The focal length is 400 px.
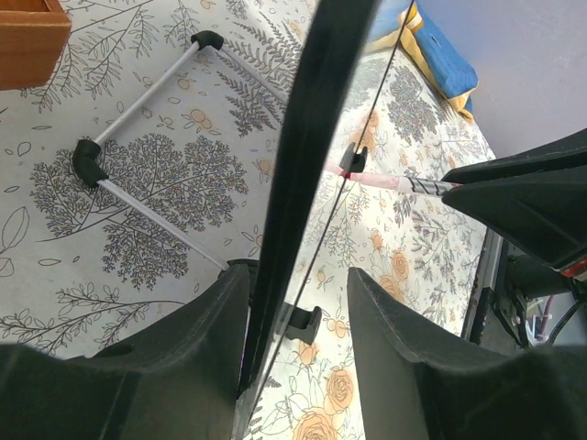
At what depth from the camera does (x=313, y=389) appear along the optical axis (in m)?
0.26

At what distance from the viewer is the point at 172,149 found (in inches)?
9.79

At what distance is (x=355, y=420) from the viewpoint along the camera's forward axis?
0.900 feet

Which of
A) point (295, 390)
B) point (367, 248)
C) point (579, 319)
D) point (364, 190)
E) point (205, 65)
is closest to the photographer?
point (295, 390)

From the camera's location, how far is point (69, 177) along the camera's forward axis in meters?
0.20

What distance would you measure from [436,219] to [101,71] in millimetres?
373

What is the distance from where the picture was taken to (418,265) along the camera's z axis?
1.317 ft

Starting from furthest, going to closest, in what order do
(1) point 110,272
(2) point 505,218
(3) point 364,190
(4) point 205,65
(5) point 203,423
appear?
(3) point 364,190, (4) point 205,65, (2) point 505,218, (1) point 110,272, (5) point 203,423

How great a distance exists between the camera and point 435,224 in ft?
1.50

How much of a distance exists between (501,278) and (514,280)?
3.5 centimetres

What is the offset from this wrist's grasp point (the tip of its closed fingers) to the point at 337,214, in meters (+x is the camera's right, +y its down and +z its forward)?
(0.036, -0.025, 0.190)

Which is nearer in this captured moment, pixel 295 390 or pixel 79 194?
pixel 79 194

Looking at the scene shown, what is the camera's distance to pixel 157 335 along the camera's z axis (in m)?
0.08

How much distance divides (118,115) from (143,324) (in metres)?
0.12

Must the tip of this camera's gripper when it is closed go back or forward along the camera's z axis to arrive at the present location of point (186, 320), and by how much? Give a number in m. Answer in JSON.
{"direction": "back", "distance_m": 0.057}

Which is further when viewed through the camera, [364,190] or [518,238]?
[364,190]

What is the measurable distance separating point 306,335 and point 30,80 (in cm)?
20.5

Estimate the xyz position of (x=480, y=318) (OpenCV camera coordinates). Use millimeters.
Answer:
(216, 114, 446)

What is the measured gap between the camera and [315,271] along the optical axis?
0.974 feet

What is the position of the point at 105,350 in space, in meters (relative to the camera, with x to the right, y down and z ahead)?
(-0.035, 0.024, 0.073)

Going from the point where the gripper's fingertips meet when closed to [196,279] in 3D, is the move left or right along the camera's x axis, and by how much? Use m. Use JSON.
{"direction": "left", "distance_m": 0.058}

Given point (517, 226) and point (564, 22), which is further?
point (564, 22)

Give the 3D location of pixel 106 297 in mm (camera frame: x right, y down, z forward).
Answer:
(-91, 38, 194)

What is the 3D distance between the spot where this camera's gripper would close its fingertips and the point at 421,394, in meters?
0.10

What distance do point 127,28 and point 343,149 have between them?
203 mm

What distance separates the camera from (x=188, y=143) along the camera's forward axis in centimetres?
25.8

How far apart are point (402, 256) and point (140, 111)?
0.875ft
